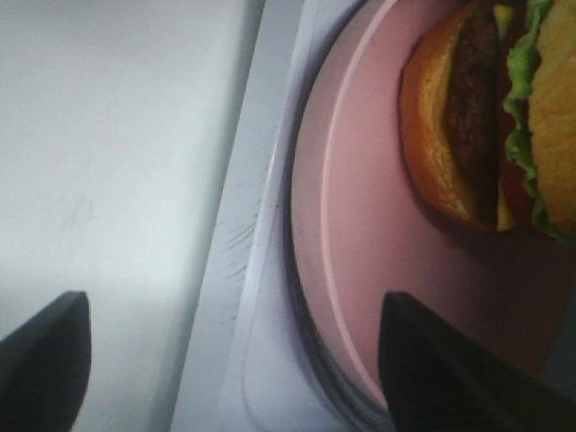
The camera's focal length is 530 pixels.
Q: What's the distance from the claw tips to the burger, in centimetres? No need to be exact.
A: Estimated at 14 cm.
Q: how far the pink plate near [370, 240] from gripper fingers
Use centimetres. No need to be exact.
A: About 12 cm.
